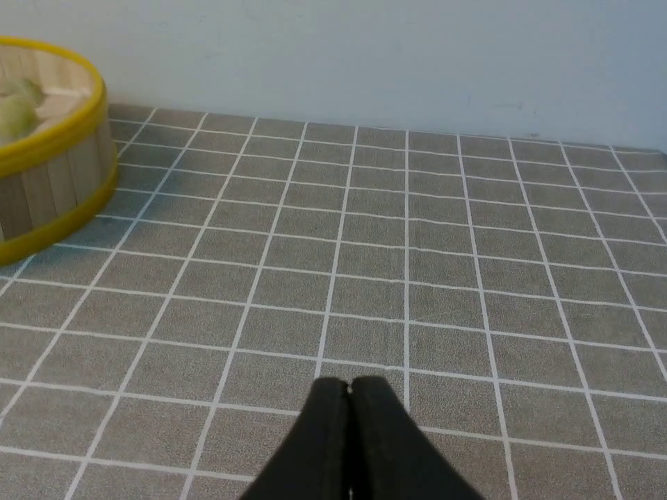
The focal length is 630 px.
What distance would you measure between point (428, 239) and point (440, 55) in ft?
0.661

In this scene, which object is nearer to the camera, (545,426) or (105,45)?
(545,426)

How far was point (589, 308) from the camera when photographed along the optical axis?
15.33 inches

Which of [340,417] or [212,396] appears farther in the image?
[212,396]

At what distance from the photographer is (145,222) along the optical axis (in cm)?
44.0

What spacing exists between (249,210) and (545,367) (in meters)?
0.233

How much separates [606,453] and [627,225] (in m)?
0.230

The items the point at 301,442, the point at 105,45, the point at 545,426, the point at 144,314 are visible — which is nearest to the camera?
the point at 301,442

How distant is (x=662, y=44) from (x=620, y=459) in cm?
39.1

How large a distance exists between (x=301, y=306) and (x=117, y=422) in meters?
0.124

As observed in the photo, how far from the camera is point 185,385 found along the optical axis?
317 mm

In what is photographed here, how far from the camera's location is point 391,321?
0.368 m

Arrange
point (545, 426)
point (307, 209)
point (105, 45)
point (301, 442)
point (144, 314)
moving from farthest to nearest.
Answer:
point (105, 45)
point (307, 209)
point (144, 314)
point (545, 426)
point (301, 442)

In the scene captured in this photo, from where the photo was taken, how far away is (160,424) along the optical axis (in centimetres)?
29.6

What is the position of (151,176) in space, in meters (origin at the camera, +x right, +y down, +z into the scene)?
(-0.143, -0.058, 0.497)

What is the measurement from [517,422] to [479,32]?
1.183 ft

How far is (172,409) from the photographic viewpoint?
0.304 metres

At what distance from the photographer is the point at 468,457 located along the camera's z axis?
29.1 cm

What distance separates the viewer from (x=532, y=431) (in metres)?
0.305

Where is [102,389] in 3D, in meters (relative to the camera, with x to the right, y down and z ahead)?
(-0.114, 0.069, 0.312)

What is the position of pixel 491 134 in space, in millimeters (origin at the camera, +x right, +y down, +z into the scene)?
(149, -109, 598)

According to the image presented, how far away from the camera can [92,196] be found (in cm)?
43.3

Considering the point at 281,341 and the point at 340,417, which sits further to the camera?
the point at 281,341
